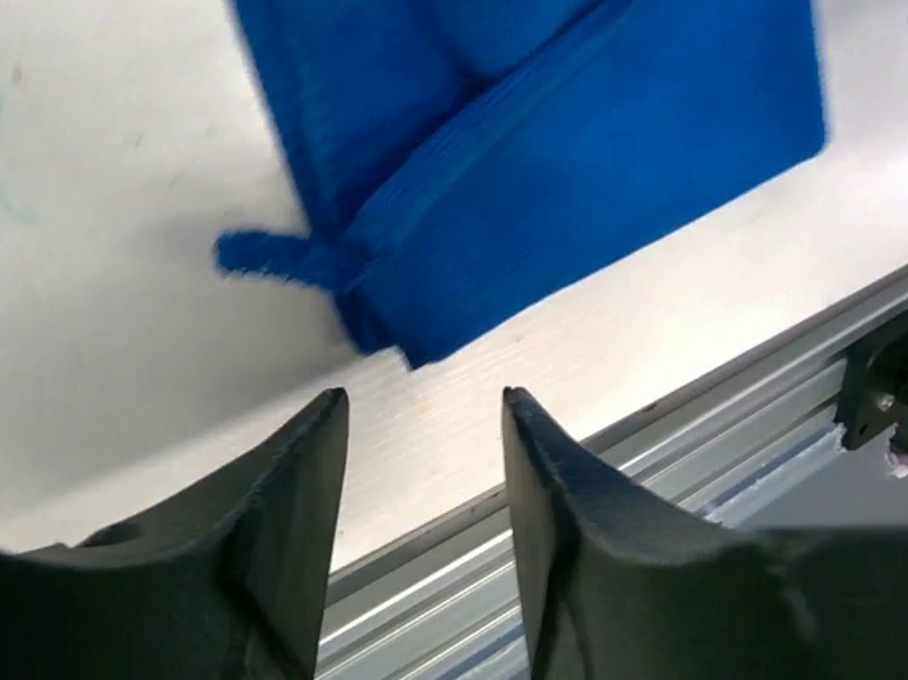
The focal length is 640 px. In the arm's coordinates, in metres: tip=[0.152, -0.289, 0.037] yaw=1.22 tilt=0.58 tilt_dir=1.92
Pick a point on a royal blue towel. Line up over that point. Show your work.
Royal blue towel: at (518, 82)
Going straight down, the gripper lands at: (400, 364)
Offset right in the picture ≈ 0.029 m
Offset up in the picture ≈ 0.066 m
Picture right, in the arm's axes = (cos(yaw), sin(yaw)) = (cos(1.22), sin(1.22)) = (0.344, 0.939)
Picture up, in the arm's axes = (-sin(yaw), cos(yaw)) = (-0.939, 0.344)
Move = offset right × picture right + offset up × picture up = 0.029 × (0.344, 0.939) + 0.066 × (-0.939, 0.344) = (-0.052, 0.050) m
Target = tip + move = (0.152, -0.289) + (-0.052, 0.050) = (0.100, -0.239) m
Distance to move = √((-0.052)² + 0.050²) = 0.072 m
Lined up before moving (within 0.02 m)? 0.072 ≥ 0.02, so no
